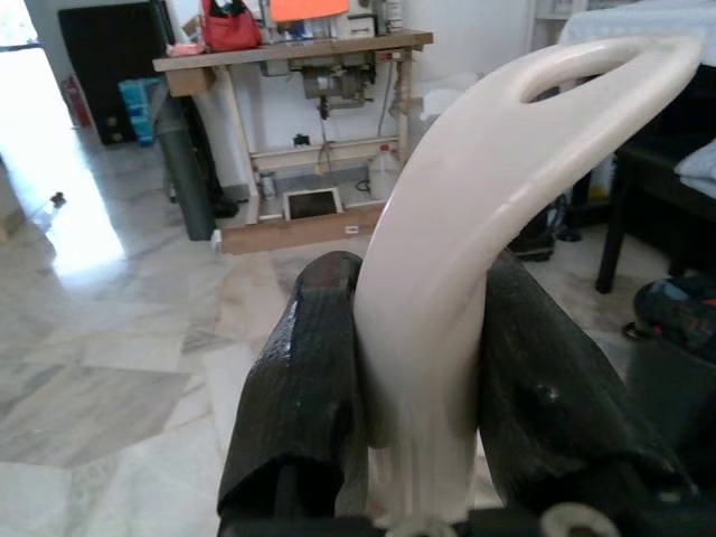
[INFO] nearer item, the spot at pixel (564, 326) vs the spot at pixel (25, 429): the spot at pixel (564, 326)
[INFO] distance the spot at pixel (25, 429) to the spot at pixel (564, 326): 135 centimetres
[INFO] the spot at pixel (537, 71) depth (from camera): 7 centimetres
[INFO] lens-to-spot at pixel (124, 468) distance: 96 centimetres
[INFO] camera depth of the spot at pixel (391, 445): 7 centimetres
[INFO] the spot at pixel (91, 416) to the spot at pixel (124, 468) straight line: 21 centimetres
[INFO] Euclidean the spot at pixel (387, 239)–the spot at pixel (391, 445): 3 centimetres
